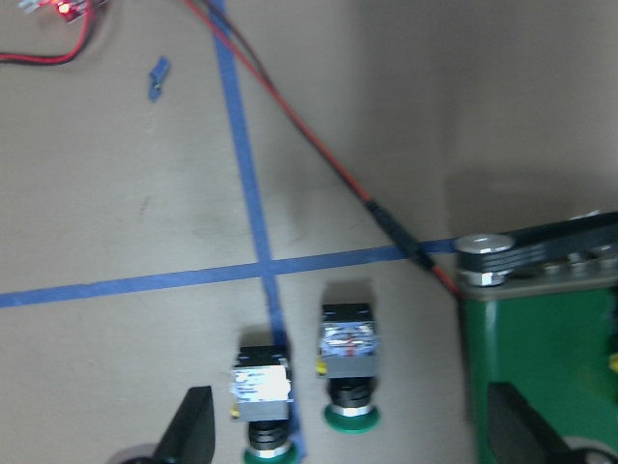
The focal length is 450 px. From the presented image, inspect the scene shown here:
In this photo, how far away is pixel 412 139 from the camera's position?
276 mm

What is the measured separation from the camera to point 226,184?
0.282m

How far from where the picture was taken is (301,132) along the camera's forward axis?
0.274 m

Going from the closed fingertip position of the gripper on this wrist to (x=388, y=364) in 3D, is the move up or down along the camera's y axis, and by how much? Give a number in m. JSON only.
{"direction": "down", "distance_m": 0.034}

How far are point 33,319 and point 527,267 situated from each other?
314mm

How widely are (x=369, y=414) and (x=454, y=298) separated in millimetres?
95

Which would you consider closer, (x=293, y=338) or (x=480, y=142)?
(x=480, y=142)

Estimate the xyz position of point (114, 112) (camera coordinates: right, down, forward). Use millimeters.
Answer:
(-119, -73, 271)

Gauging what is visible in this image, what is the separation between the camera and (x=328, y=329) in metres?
0.277

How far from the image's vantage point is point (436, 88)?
0.269 m

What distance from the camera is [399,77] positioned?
26.7cm

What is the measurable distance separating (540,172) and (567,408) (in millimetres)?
139

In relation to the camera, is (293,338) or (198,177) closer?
(198,177)

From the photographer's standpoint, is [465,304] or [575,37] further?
[575,37]

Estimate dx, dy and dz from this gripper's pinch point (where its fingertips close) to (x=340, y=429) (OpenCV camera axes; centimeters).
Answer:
(0.6, 6.8, 12.6)

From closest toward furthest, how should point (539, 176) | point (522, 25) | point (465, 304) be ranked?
point (465, 304), point (522, 25), point (539, 176)

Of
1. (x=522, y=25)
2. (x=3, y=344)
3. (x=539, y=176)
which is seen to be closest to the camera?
(x=522, y=25)

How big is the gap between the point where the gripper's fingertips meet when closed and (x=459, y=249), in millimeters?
105

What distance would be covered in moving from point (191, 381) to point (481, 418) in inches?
7.54

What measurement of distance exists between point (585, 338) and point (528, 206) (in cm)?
9.1

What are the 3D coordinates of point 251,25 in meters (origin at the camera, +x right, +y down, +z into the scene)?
(-0.035, -0.121, 0.260)

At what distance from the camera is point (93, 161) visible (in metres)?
0.278

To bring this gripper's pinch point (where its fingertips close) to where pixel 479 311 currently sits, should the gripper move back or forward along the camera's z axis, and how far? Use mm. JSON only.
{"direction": "forward", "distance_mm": 68}

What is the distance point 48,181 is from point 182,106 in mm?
98

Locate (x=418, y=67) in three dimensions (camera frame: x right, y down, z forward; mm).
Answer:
(63, -99, 266)

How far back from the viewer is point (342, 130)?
27.4cm

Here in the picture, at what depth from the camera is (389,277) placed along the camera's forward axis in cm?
29.8
